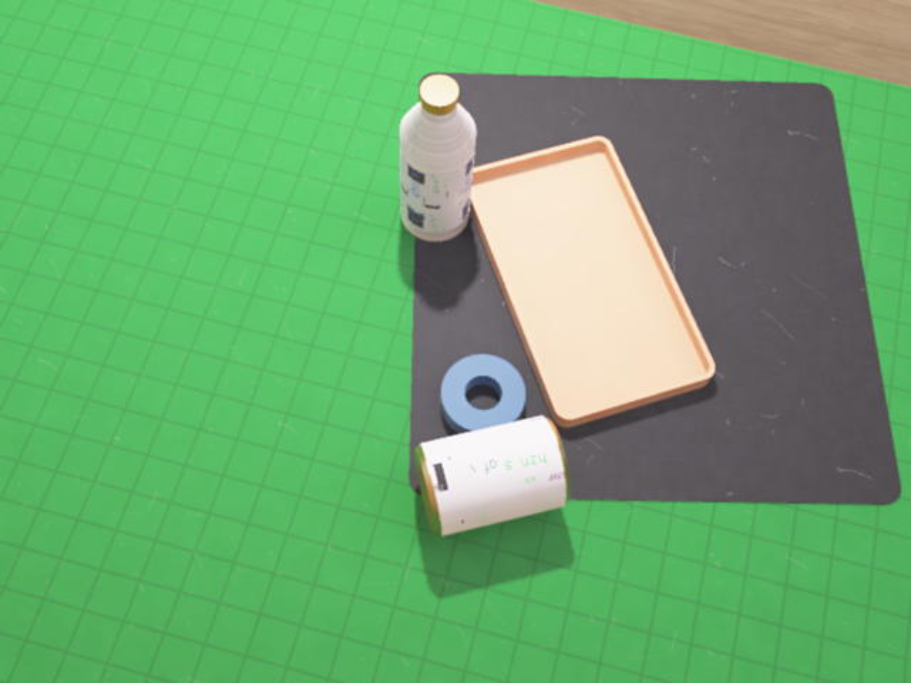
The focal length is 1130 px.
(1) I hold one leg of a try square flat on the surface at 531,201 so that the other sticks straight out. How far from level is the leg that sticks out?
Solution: 90°
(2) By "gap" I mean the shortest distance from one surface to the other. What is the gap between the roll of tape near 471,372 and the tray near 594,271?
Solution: 0.7 in
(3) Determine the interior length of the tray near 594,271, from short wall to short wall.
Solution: 10.0 in
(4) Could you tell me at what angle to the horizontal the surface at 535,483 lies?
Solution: 39°
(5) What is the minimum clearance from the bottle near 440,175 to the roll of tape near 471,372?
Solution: 5.0 in
